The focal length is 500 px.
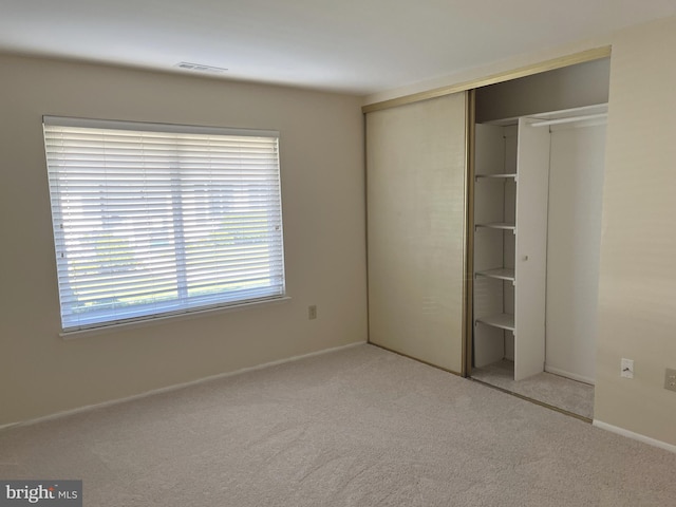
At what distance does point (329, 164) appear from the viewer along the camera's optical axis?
4.34 meters

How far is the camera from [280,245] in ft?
13.7

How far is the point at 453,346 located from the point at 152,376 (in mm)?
2273

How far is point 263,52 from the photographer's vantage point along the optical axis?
2973 millimetres

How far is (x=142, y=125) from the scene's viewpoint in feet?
11.2

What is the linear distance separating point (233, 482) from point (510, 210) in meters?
2.91

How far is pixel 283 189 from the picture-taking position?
4102mm

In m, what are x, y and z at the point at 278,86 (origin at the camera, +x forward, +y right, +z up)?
(3.95, -0.47, 1.31)

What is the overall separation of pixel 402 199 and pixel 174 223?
72.6 inches

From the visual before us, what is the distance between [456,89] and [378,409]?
7.58ft

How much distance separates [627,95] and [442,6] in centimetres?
118

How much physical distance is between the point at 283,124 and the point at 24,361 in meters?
2.47

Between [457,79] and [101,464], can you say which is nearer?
[101,464]

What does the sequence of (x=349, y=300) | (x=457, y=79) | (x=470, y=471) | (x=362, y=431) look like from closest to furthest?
(x=470, y=471), (x=362, y=431), (x=457, y=79), (x=349, y=300)

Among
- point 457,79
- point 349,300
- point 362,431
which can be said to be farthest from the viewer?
point 349,300

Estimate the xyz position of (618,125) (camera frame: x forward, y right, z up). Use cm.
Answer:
(275, 153, 70)

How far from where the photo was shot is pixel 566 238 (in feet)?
12.3

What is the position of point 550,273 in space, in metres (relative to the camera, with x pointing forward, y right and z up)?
(3.87, 1.64, -0.15)

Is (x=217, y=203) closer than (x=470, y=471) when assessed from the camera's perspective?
No

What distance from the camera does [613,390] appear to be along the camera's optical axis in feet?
9.56

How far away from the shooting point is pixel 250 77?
3650 mm

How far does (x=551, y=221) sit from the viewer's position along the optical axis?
3.82 metres

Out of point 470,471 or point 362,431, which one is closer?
point 470,471
